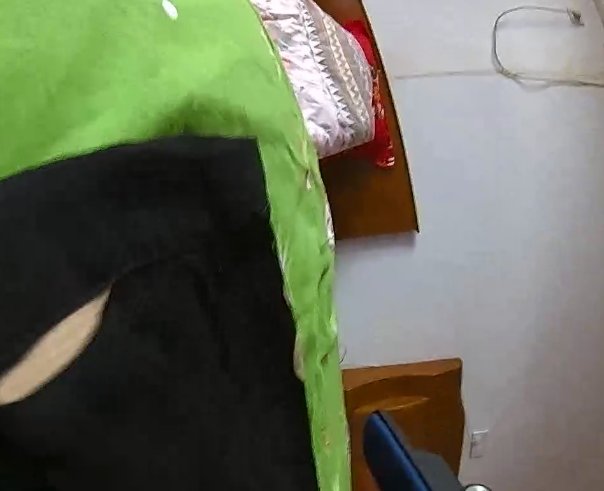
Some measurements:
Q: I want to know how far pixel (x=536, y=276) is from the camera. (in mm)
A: 1621 millimeters
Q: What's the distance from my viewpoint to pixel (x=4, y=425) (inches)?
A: 2.0 inches
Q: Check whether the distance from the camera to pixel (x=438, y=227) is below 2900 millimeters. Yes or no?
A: yes
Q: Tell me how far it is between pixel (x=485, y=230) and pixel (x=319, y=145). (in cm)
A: 94.2 centimeters
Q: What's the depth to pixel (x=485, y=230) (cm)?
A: 162.8 centimeters
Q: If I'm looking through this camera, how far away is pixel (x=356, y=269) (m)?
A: 1.741 meters
